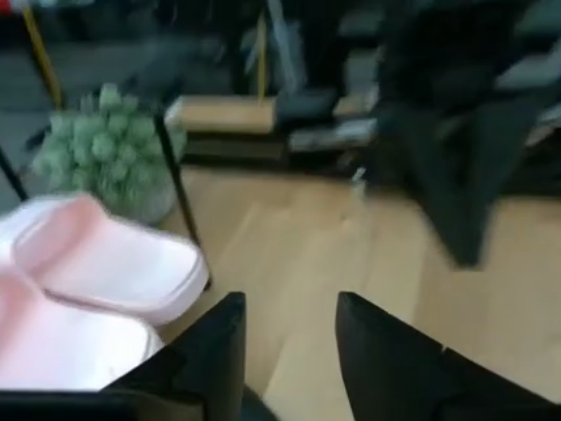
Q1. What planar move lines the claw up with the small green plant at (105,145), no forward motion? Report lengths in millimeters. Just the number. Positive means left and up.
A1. 143, 3

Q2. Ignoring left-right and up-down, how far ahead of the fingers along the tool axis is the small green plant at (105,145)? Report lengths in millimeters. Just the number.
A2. 304

